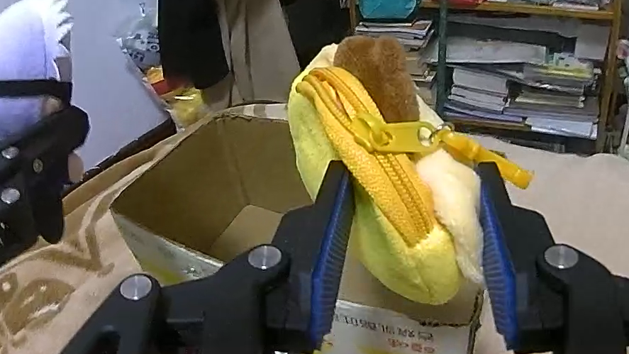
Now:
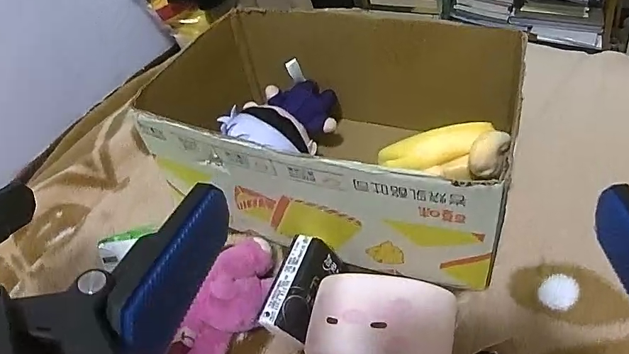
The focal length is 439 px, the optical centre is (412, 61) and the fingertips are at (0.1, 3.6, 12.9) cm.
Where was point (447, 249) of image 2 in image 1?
out of view
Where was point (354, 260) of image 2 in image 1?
out of view
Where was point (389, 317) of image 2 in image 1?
out of view
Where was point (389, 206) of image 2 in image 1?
[360, 334]
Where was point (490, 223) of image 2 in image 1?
out of view
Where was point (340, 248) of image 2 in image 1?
out of view
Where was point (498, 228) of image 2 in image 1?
out of view
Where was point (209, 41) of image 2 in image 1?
[192, 146]
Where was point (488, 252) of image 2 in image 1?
out of view
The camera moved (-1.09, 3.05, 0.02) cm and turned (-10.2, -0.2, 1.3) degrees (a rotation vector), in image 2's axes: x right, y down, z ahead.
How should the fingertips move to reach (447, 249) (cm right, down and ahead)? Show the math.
Same point in image 1: out of view, so can't triangulate
Depth by eye ≈ 22.8 cm
Right of the camera ≈ 1.9 cm
Down from the camera ≈ 10.4 cm
Offset = (right, down, depth) − fingertips = (1.9, 10.4, 22.8) − (0.1, 3.6, 12.9) = (1.8, 6.8, 9.9) cm
Would closing now pinch that exact spot? no
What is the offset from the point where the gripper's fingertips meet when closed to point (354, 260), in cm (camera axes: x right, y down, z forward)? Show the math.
Same point in image 1: out of view, so can't triangulate
Depth by eye ≈ 26.6 cm
Right of the camera ≈ -3.8 cm
Down from the camera ≈ 13.1 cm
Offset = (right, down, depth) − fingertips = (-3.8, 13.1, 26.6) − (0.1, 3.6, 12.9) = (-3.9, 9.5, 13.7) cm
Would closing now pinch that exact spot? no
